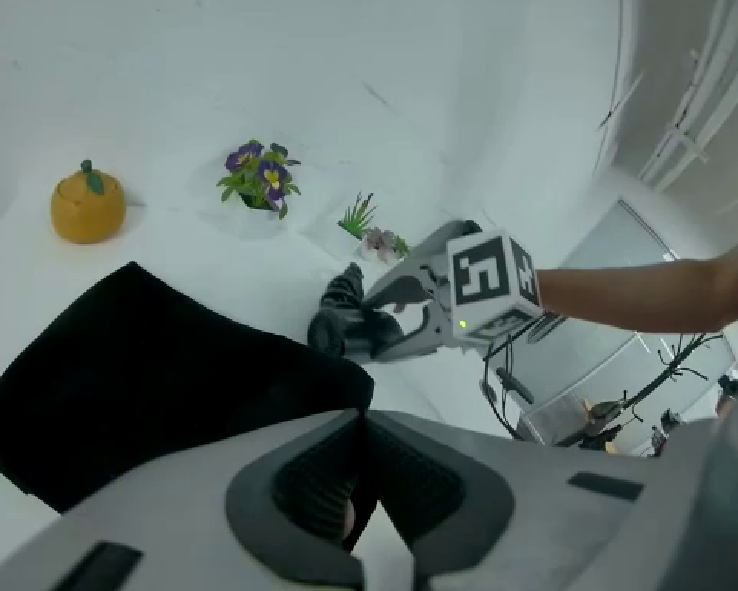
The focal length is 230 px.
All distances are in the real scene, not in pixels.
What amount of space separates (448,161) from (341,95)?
362 millimetres

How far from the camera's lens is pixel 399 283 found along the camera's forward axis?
29.0 cm

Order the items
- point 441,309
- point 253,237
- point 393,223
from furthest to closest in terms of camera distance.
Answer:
point 393,223 → point 253,237 → point 441,309

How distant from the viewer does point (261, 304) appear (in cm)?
29.2

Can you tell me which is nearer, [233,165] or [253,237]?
[233,165]

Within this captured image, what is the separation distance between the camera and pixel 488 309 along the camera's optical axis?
0.557 feet

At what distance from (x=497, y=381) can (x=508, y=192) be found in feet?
2.577

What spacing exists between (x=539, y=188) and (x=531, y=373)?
1.972m

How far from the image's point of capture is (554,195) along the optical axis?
1.238 meters

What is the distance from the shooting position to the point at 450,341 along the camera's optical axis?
0.226m

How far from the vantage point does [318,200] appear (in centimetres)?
45.1

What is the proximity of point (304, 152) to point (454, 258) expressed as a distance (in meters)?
0.321

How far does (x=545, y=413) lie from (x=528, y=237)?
2.006 m

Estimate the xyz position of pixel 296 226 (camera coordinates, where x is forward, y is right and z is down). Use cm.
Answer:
(47.1, -15.3, -14.8)

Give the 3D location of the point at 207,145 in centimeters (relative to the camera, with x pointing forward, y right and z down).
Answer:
(26.0, -23.2, -22.0)

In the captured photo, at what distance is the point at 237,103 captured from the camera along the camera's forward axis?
24.0 centimetres

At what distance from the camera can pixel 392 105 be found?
363 millimetres

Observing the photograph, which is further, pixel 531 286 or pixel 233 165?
pixel 233 165

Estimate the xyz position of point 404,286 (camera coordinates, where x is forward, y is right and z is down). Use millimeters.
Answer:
(291, 45, -12)

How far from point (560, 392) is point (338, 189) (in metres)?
2.814

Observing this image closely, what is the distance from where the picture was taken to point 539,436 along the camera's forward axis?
211.3cm

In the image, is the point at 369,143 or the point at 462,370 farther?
the point at 462,370

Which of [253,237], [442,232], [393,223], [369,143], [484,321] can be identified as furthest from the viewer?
[442,232]
